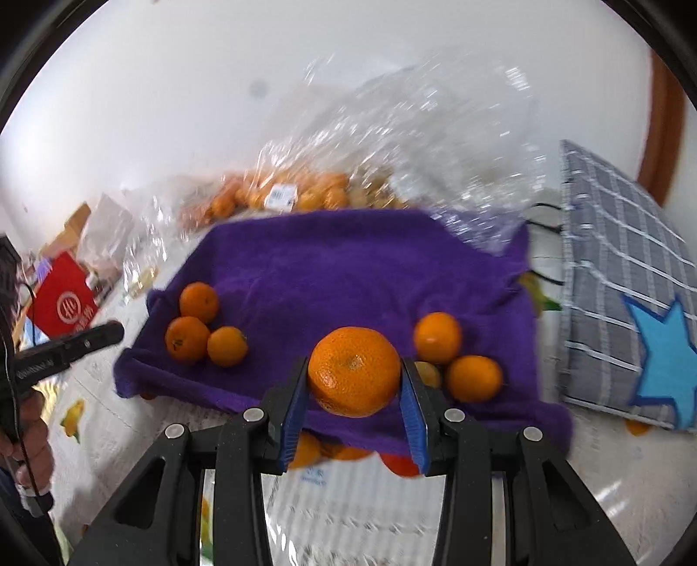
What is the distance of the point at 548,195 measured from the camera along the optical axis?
0.320m

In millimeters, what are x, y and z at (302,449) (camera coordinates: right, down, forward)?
(-30, 90, 138)

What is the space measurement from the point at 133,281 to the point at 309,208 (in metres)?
0.292

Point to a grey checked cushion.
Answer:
(619, 270)

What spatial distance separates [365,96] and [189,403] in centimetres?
40.9

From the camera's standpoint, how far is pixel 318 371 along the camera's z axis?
0.103 m

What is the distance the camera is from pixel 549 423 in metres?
0.103

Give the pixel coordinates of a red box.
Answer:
(63, 305)

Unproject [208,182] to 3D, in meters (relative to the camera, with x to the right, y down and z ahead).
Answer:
(-0.243, -0.191, 0.375)

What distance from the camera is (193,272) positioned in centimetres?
26.9

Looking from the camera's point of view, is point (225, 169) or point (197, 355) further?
point (225, 169)

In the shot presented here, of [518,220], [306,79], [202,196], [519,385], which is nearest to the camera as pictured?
[519,385]

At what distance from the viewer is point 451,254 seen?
0.241 metres

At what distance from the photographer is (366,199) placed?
0.310m

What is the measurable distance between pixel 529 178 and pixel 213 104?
0.489 m

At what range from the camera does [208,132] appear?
37.8 cm

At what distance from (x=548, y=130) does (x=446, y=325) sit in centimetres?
38.2

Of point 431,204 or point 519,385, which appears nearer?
point 519,385

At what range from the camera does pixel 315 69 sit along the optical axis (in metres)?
0.286
